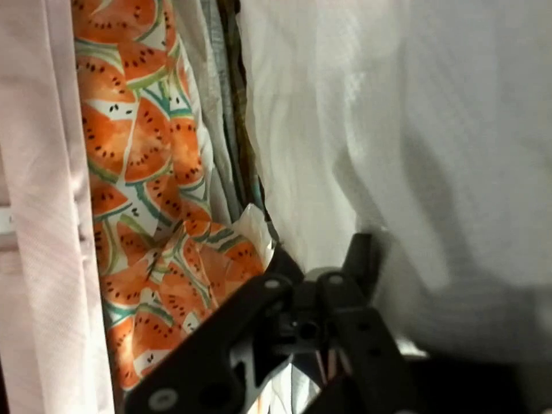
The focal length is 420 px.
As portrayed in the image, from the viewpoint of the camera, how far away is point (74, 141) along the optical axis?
294mm

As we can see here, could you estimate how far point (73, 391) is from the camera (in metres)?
0.301

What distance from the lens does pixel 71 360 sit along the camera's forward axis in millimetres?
298

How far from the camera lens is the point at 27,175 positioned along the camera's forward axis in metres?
0.277

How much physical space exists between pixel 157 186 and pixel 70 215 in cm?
24.5

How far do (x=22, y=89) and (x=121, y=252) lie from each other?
0.935ft

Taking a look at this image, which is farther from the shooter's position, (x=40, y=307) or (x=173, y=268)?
(x=173, y=268)

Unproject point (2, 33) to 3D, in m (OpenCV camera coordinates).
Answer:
(-0.161, -0.103, 0.262)

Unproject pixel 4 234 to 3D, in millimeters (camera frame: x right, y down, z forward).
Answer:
(-173, 18, 282)

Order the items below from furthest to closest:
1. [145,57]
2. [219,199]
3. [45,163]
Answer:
[219,199] → [145,57] → [45,163]

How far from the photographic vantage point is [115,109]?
0.499m

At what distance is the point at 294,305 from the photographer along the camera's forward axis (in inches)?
4.82

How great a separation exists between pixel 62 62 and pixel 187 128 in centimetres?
24.6

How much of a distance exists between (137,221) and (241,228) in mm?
128

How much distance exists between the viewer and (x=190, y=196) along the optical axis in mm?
547

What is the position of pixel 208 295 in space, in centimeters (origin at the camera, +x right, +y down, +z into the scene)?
(-8.1, 10.7, 51.4)

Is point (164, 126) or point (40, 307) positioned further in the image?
point (164, 126)

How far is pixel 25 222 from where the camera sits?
27.8cm

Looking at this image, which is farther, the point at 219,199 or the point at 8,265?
the point at 219,199

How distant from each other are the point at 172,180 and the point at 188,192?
0.024 metres

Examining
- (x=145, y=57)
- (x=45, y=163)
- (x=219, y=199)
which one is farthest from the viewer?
(x=219, y=199)

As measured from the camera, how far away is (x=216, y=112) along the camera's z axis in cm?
56.7

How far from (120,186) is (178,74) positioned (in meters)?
0.151
